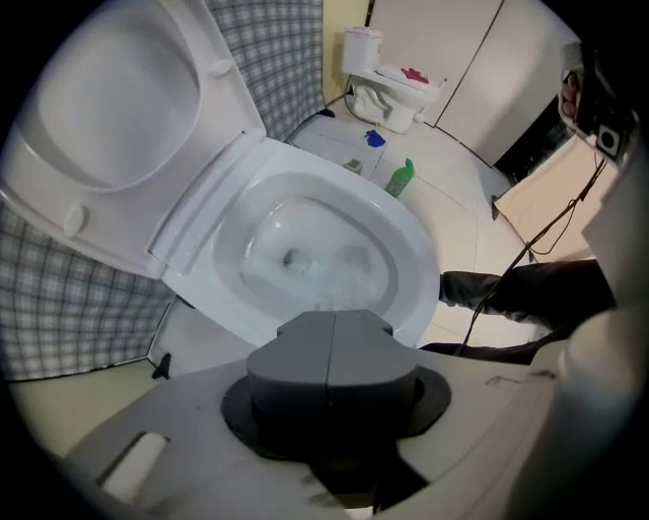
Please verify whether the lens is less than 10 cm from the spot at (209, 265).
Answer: No
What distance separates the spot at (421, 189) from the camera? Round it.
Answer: ~78 cm
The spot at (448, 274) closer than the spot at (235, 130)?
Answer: No
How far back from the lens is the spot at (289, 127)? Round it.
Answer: ~70 cm
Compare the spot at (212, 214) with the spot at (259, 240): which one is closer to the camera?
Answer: The spot at (212, 214)
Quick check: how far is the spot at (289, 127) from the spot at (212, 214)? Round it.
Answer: ~84 cm
